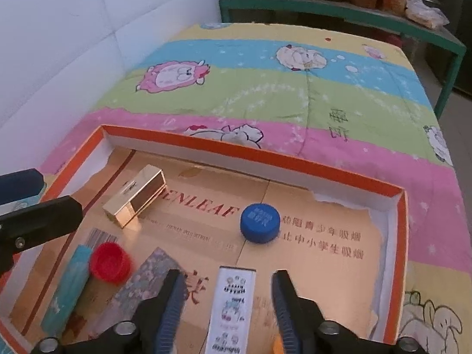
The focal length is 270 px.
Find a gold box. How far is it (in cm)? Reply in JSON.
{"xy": [136, 199], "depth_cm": 21.1}
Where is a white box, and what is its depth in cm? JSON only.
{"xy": [229, 327], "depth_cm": 15.2}
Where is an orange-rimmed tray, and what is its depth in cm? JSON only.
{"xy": [399, 197], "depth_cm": 17.8}
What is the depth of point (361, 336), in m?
0.149
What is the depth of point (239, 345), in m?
0.146
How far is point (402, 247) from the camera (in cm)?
15.4
